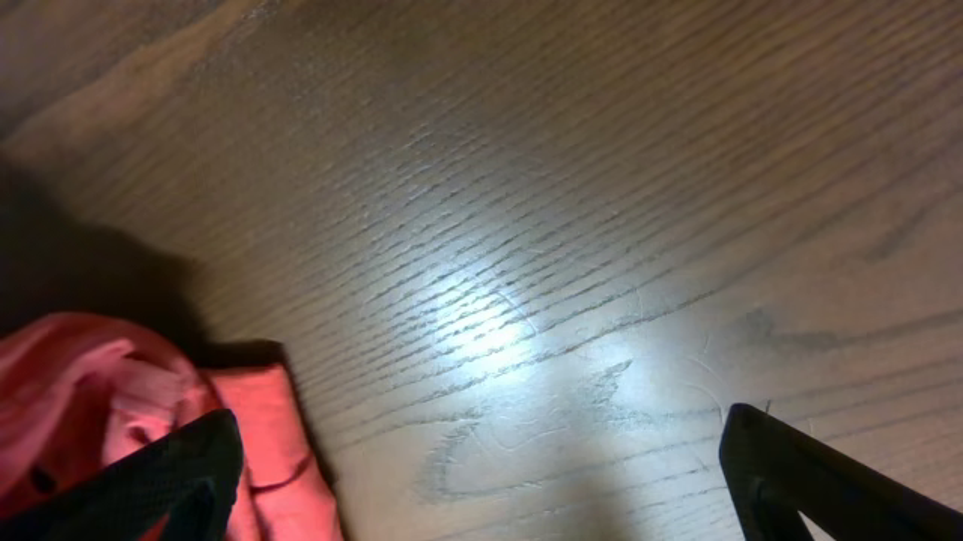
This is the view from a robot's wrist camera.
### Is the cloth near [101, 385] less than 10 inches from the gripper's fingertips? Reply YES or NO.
YES

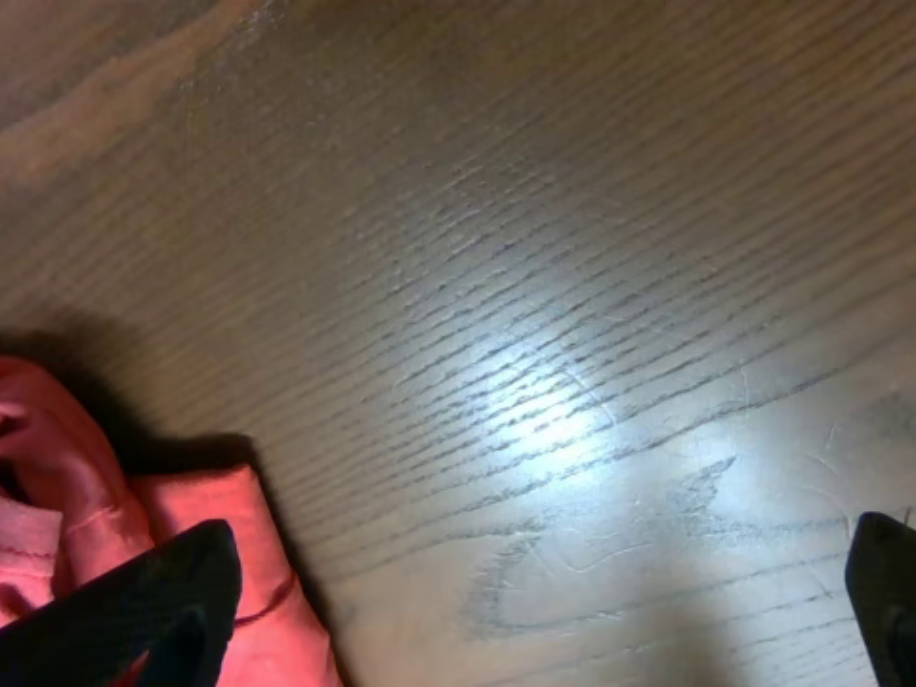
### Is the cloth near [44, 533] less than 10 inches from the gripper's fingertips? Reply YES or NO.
YES

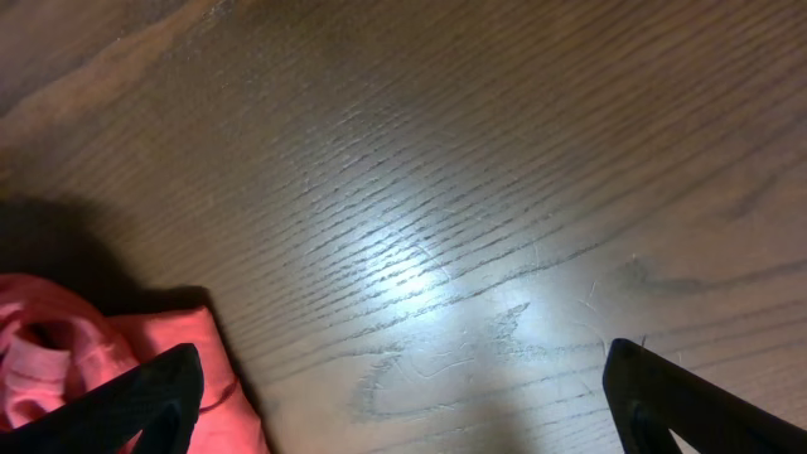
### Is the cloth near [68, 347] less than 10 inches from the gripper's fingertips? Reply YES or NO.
YES

